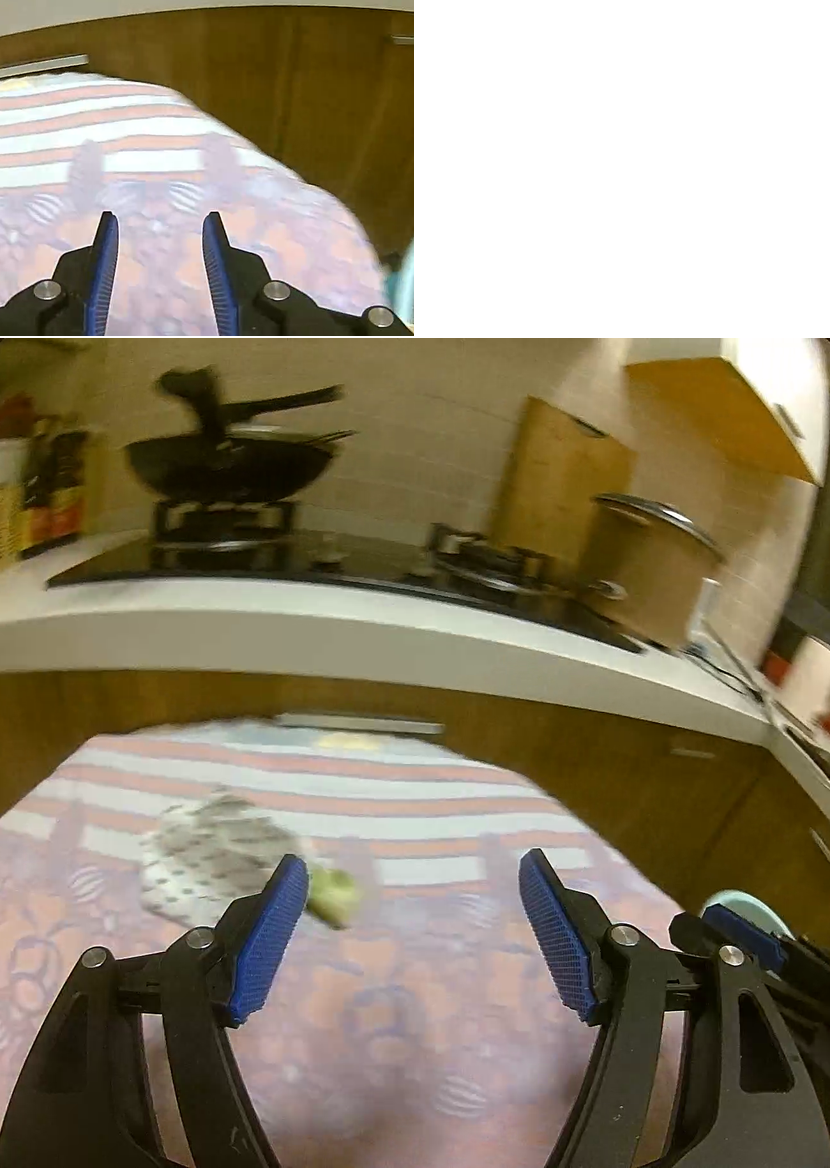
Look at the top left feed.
<question>Give me the depth of pixel <8, 189>.</question>
<answer>About 23.0 centimeters.</answer>
<question>what is distance of pixel <403, 308> to the camera</question>
<answer>22.4 centimeters.</answer>
<question>Would you say pixel <381, 114> is behind pixel <154, 40>, depth-wise, from the camera's view?</question>
<answer>Yes</answer>
<question>What's the 3D distance pixel <180, 116> to pixel <125, 123>?</question>
<answer>That's roughly 4.5 centimeters.</answer>
<question>how far is it pixel <403, 308> to pixel <8, 189></question>
<answer>It comes to 31.2 centimeters.</answer>
<question>Who's closer to the camera, pixel <180, 116> or pixel <188, 88>?</question>
<answer>Pixel <180, 116> is closest.</answer>
<question>Could you estimate how far pixel <125, 123> is from the camera?</question>
<answer>I'd estimate 27.2 centimeters.</answer>
